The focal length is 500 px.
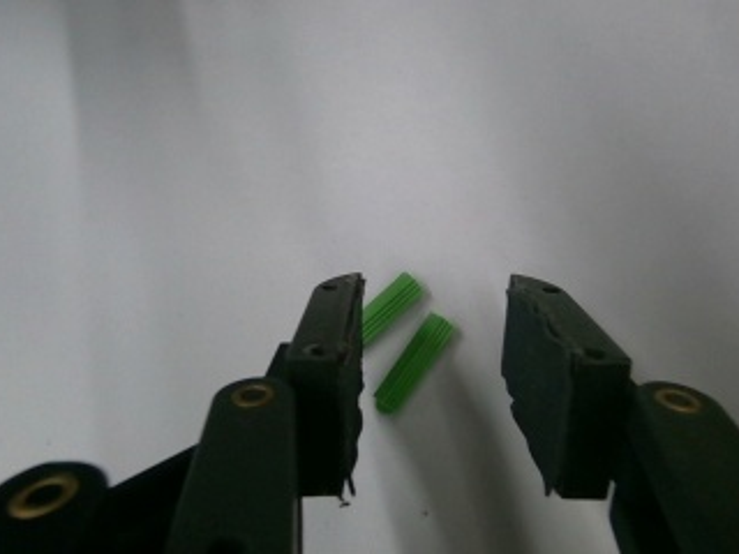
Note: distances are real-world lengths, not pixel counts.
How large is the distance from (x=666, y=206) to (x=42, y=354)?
164mm

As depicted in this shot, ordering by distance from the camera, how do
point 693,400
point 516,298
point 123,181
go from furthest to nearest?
point 123,181
point 516,298
point 693,400

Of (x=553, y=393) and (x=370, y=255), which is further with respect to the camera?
(x=370, y=255)

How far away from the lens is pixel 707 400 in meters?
0.063

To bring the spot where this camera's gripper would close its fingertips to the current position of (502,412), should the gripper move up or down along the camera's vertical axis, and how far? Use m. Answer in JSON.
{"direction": "down", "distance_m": 0.023}

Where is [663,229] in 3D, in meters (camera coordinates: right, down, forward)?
(0.070, -0.011, 0.116)

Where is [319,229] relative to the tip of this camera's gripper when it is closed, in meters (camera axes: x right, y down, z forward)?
(-0.025, -0.019, 0.021)

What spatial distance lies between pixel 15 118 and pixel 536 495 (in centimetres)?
18.9

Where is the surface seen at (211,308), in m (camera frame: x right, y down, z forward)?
(-0.041, 0.008, 0.131)

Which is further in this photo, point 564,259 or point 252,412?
point 564,259

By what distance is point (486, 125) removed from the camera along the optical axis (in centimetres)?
13.4

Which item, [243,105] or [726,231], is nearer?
[726,231]

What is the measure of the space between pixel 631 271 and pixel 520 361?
4.8 centimetres

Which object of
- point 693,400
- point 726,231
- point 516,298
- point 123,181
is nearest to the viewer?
point 693,400

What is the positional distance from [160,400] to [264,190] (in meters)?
0.061

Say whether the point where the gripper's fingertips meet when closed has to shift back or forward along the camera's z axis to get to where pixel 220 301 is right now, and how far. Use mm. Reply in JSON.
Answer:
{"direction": "forward", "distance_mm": 19}

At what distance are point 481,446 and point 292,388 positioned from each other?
0.056 metres

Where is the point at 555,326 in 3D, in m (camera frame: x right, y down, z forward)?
(0.028, 0.007, 0.075)

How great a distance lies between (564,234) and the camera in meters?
0.120

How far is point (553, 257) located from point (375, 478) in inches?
2.58

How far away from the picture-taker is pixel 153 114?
0.513ft

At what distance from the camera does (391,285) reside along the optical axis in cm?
12.2

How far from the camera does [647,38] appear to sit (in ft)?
0.439

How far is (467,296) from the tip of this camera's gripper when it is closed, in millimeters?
13

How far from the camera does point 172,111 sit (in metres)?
0.155

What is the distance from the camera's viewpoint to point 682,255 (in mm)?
113

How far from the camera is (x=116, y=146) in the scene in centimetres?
15.5
